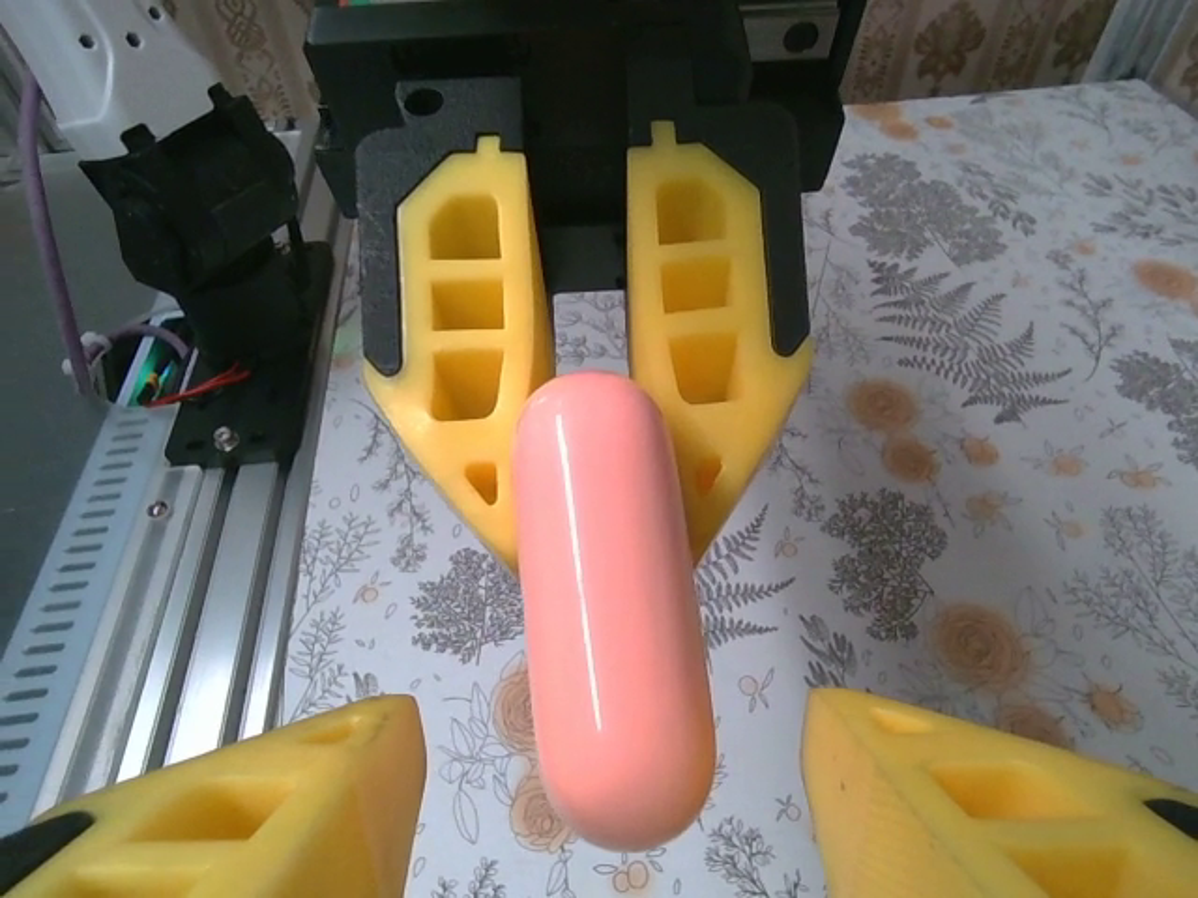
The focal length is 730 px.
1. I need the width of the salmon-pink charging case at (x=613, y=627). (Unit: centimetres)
2.0 cm
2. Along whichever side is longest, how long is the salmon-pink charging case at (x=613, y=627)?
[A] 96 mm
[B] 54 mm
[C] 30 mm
B
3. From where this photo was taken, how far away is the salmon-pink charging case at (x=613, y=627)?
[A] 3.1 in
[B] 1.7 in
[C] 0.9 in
A
